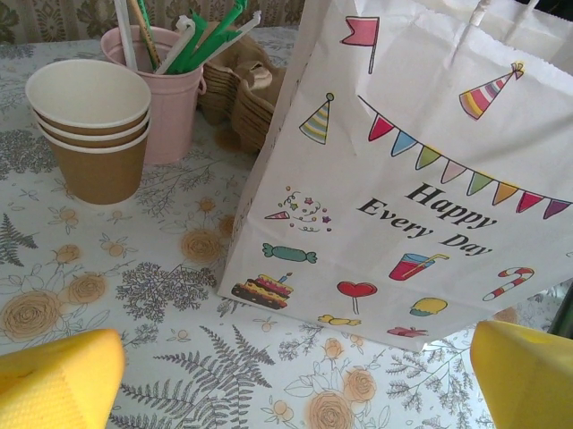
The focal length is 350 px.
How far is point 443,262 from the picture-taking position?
0.751 feet

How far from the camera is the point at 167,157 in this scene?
1.319ft

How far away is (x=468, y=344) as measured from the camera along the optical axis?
372mm

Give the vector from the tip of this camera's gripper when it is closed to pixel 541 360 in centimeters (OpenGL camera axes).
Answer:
(4.8, 0.5, 2.5)

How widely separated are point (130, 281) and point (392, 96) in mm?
266

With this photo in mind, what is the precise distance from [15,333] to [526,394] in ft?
1.050

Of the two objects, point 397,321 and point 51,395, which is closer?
point 51,395

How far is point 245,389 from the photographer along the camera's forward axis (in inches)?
11.08

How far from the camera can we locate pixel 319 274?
26.2cm

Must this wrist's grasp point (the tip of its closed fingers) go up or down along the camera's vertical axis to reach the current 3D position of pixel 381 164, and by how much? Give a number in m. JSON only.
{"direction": "up", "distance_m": 0.061}

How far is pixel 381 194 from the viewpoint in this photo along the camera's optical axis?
0.195 metres

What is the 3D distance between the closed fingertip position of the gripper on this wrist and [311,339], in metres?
0.246

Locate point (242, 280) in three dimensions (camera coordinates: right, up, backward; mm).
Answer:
(-39, -54, -291)

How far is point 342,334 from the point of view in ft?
1.108

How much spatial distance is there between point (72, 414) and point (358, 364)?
0.288m

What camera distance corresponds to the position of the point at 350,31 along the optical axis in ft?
0.490

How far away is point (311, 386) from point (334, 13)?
27.8 cm

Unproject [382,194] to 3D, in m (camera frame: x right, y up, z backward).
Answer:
(0.052, 0.012, -0.195)

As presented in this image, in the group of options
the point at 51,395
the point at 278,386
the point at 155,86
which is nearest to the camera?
the point at 51,395

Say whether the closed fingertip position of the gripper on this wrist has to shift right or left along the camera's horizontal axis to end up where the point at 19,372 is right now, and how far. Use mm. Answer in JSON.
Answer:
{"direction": "left", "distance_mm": 58}

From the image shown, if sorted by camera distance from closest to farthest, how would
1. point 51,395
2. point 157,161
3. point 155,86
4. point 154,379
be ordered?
1. point 51,395
2. point 154,379
3. point 155,86
4. point 157,161

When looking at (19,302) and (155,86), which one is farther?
(155,86)

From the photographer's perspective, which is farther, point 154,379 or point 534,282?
point 154,379

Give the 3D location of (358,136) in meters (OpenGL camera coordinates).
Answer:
(0.035, 0.040, -0.176)

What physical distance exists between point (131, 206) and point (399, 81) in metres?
0.296

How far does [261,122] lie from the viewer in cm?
38.5
